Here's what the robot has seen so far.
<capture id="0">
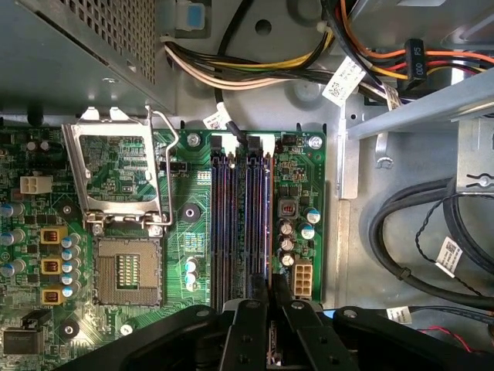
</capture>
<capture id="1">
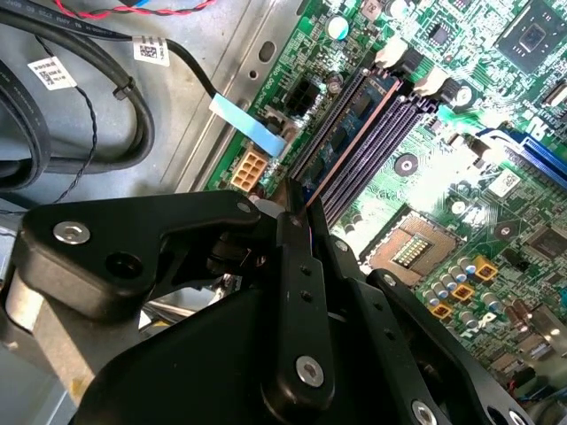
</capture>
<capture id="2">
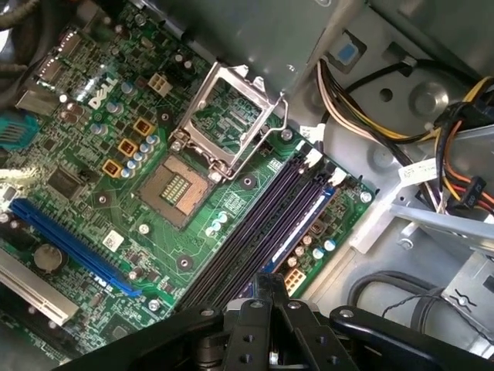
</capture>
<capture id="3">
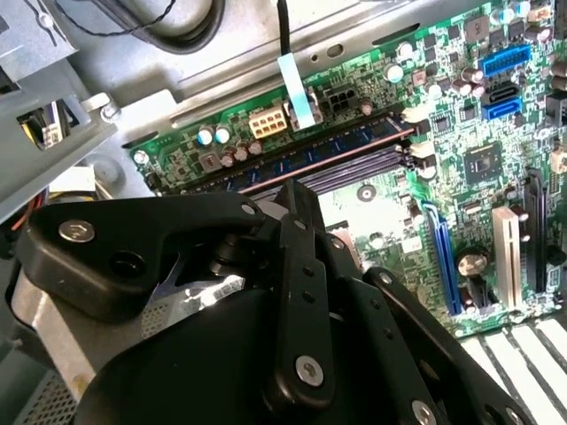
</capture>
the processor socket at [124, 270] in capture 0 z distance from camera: 186 mm.
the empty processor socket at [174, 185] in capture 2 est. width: 41 mm.
